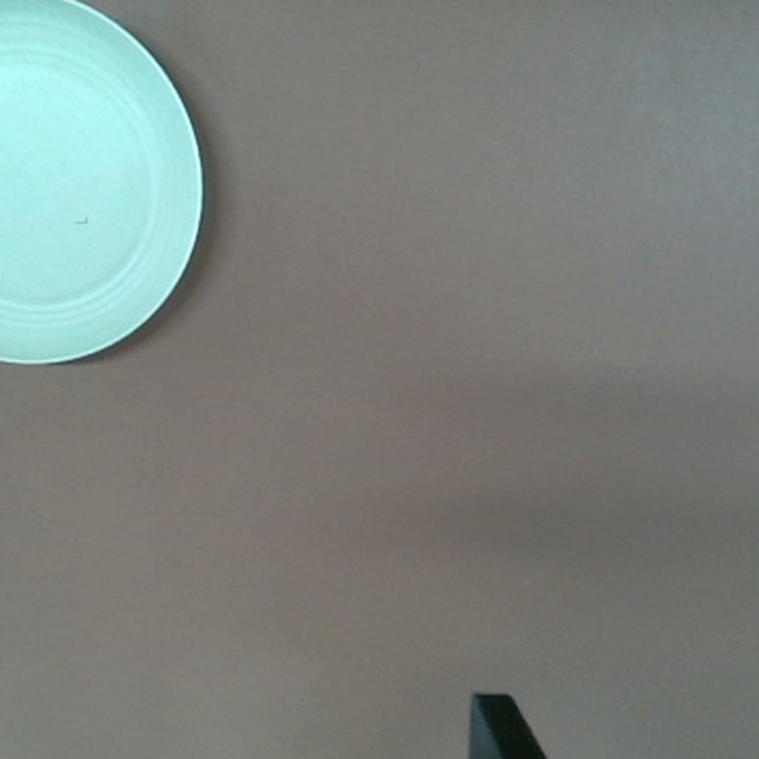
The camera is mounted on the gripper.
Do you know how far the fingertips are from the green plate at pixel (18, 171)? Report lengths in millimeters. about 448 mm
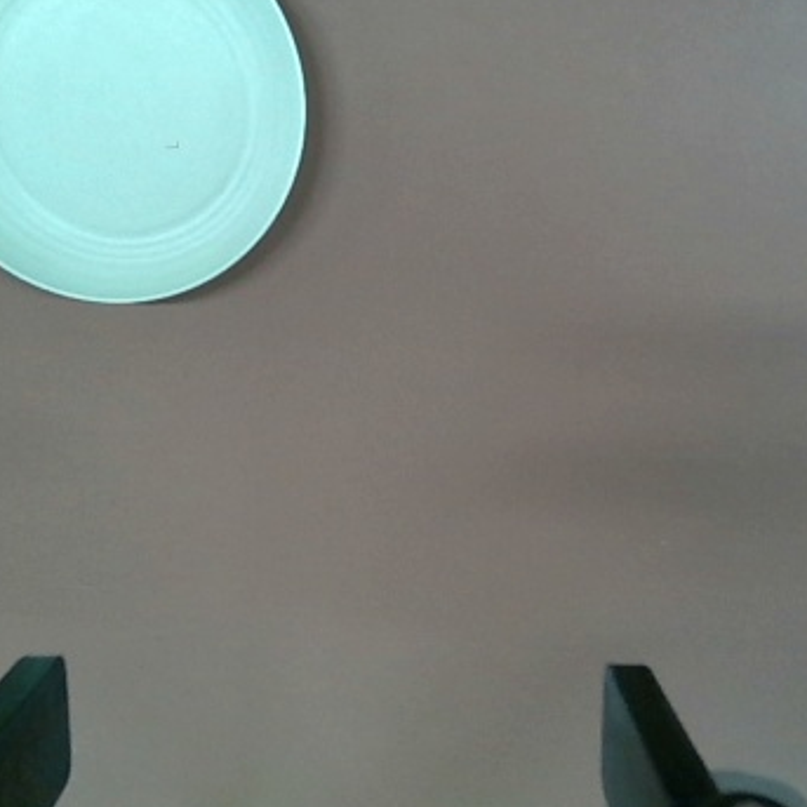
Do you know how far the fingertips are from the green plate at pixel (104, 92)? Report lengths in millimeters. about 447 mm
